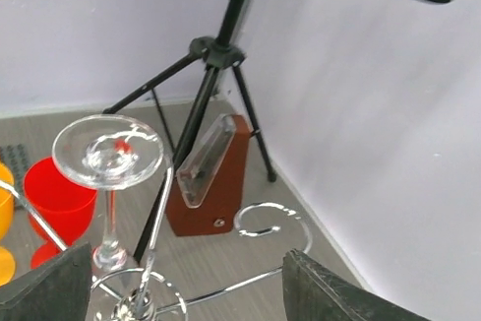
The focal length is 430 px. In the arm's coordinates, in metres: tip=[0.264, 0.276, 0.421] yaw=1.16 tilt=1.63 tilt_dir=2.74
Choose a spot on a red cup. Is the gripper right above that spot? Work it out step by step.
Red cup: at (58, 196)
Spot straight below the gripper: below the image
Gap right in the image ~ -0.088 m
Gap up in the image ~ 0.282 m
Image right, in the arm's axes = (cos(yaw), sin(yaw)) = (cos(1.16), sin(1.16)) = (0.399, 0.917)
Image up, in the arm's axes = (-sin(yaw), cos(yaw)) = (-0.917, 0.399)
Move = gap right * image right + gap up * image up = -0.088 * (0.399, 0.917) + 0.282 * (-0.917, 0.399) = (-0.294, 0.032) m
Goal = tip + move = (0.264, 0.276) + (-0.294, 0.032) = (-0.030, 0.308) m
Length of the move = sqrt((-0.294)**2 + 0.032**2) = 0.296 m
Lined up (within 0.02 m)? 0.296 >= 0.02, so no
